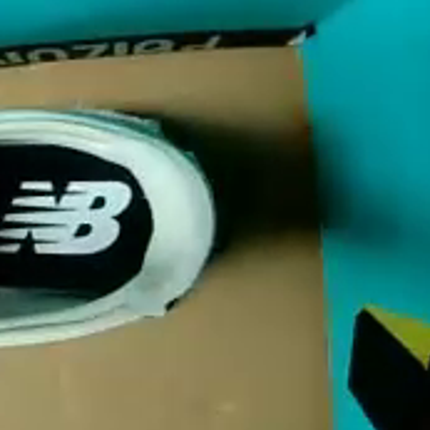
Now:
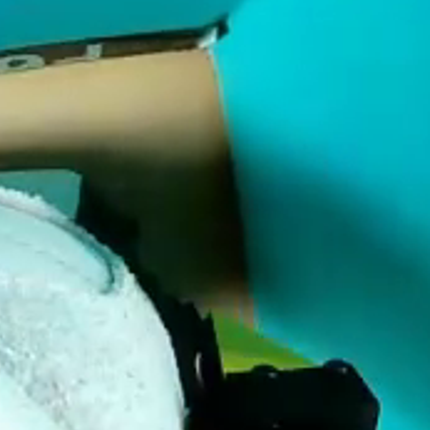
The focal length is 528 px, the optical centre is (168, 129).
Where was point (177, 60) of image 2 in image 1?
[272, 54]
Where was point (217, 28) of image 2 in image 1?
[306, 30]
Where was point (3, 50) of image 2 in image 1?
[144, 35]
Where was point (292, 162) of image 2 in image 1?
[362, 130]
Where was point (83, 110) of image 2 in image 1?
[198, 88]
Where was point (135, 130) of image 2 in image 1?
[238, 106]
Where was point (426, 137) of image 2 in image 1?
out of view
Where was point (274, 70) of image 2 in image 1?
[353, 64]
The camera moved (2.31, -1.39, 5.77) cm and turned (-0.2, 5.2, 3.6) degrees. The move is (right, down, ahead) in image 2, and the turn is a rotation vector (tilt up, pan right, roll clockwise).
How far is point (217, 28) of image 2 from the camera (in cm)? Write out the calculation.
In image 1: (306, 30)
Lens distortion: too large to triangulate
Estimated depth ≈ 18.4 cm
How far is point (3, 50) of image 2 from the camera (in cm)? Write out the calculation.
In image 1: (144, 35)
Lens distortion: too large to triangulate
Estimated depth ≈ 16.8 cm
